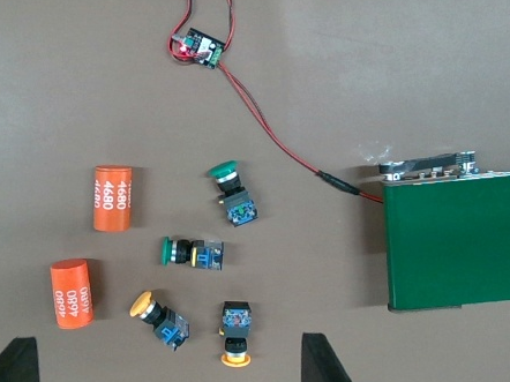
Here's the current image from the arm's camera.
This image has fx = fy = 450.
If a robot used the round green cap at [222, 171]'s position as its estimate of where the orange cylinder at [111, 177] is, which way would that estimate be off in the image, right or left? right
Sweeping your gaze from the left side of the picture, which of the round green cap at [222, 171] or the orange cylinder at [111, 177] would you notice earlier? the orange cylinder
